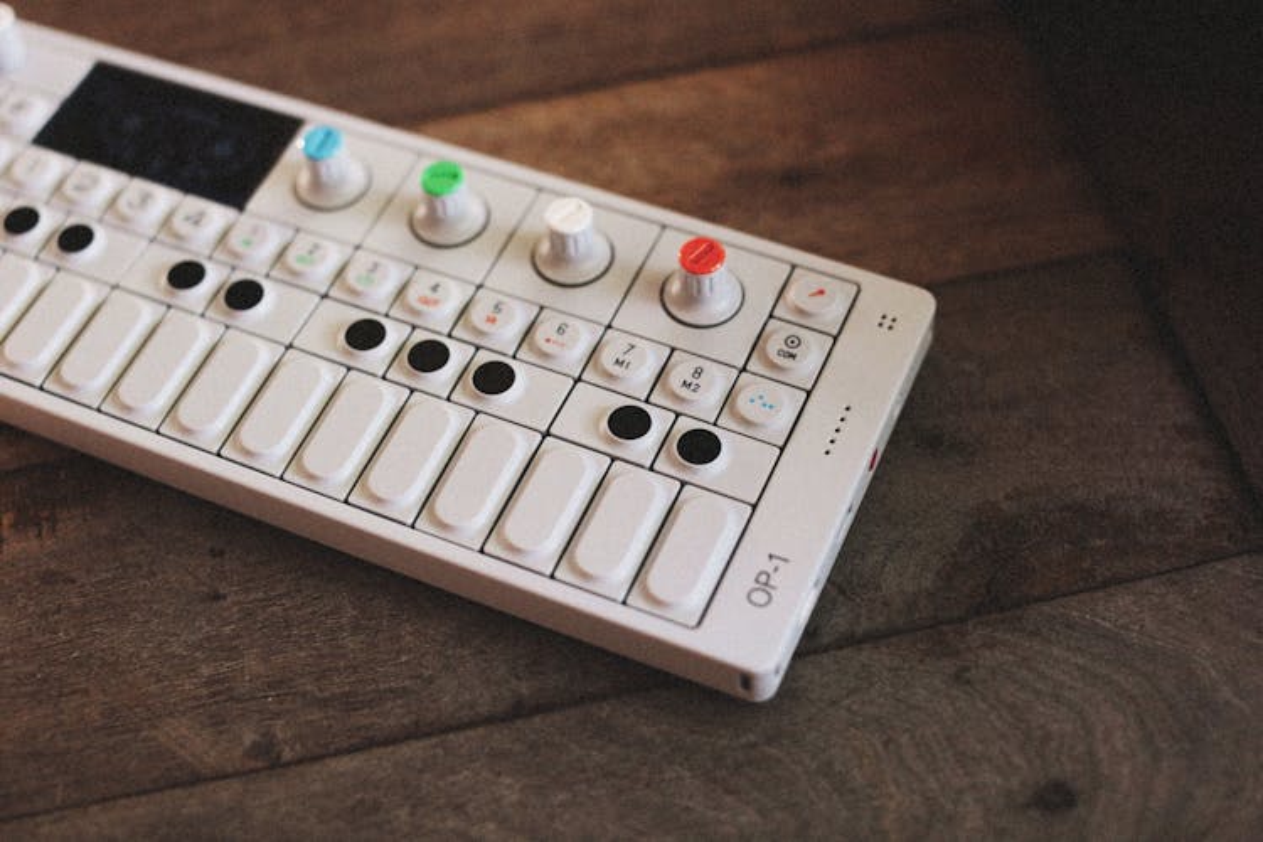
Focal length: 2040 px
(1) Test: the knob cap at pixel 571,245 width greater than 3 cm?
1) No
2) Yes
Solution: 1
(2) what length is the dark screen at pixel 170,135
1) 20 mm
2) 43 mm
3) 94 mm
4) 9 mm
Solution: 2
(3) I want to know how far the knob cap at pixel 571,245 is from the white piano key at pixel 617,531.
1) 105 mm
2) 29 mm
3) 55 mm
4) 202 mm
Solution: 3
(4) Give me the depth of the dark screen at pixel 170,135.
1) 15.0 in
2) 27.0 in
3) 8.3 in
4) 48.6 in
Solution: 1
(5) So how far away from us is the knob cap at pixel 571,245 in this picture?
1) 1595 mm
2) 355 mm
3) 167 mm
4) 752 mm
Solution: 2
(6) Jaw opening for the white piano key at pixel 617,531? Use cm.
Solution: 1.1 cm
